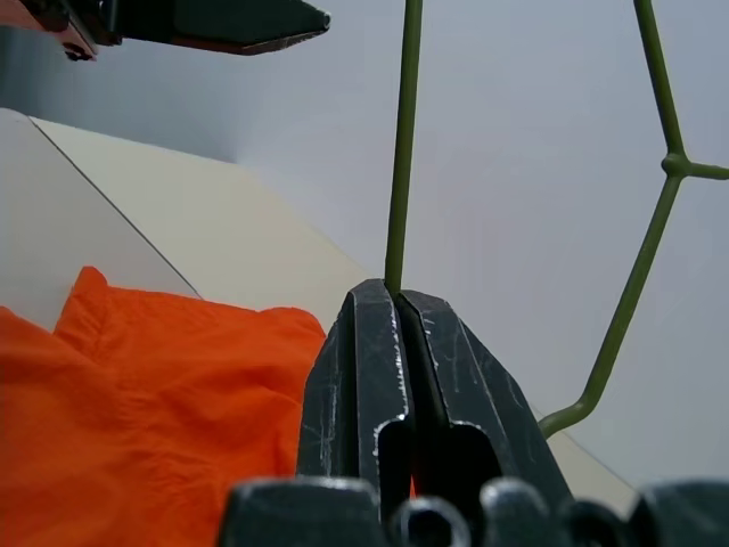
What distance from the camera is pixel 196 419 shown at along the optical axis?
26.8cm

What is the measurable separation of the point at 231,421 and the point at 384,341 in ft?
0.785

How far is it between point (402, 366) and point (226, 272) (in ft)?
1.441

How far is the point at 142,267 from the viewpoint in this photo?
1.400 feet

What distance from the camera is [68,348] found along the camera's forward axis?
258 millimetres

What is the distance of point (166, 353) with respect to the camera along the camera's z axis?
0.997ft

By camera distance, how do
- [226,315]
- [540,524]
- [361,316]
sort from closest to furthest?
1. [540,524]
2. [361,316]
3. [226,315]

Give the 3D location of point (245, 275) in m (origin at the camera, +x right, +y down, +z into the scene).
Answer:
(-0.126, 0.003, 0.498)

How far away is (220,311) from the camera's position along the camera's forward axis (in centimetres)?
37.6

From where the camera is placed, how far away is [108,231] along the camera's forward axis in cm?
44.9

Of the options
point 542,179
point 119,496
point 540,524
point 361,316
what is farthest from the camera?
point 542,179

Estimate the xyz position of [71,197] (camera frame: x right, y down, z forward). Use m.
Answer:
(-0.301, -0.078, 0.466)

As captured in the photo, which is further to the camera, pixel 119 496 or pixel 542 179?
pixel 542 179

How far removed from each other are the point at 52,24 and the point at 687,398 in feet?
2.167

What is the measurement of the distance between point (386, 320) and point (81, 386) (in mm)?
242

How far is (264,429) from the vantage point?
284mm

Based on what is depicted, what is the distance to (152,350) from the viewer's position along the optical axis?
0.304 metres

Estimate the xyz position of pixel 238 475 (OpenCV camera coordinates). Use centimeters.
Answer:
(-6.8, 11.6, 25.4)

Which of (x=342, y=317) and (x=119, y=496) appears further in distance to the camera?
(x=119, y=496)

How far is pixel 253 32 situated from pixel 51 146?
0.514m

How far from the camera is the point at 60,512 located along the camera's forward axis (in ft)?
0.636

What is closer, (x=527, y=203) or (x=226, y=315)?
(x=226, y=315)

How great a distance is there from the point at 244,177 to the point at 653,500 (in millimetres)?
831
